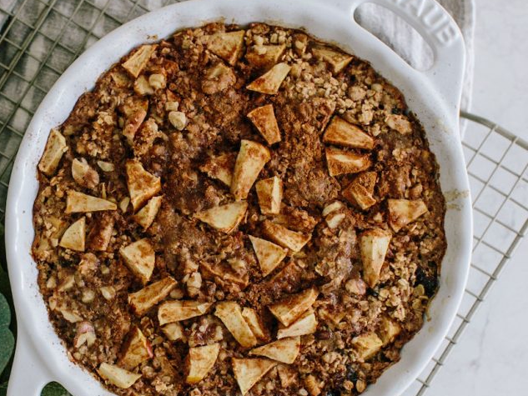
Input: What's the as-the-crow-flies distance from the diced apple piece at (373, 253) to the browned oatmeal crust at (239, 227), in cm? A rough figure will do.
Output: 7 centimeters
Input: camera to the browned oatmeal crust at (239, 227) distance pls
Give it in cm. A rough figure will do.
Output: 71 centimeters
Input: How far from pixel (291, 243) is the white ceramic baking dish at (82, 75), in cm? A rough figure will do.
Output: 15 centimeters
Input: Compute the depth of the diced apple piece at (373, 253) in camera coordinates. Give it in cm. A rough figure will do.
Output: 70 centimeters
